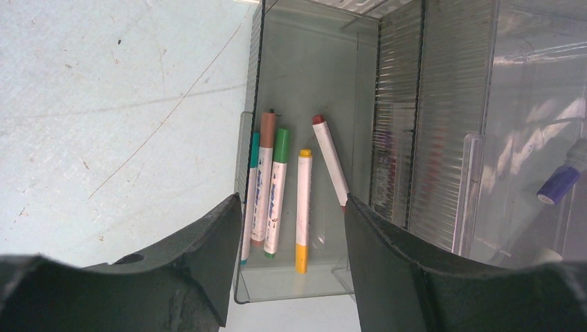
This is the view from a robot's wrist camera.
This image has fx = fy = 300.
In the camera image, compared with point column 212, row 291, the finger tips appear higher.
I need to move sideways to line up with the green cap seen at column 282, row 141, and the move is 1.1 cm left.
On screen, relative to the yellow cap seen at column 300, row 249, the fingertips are higher.
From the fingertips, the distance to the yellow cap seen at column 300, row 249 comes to 16.2 cm.
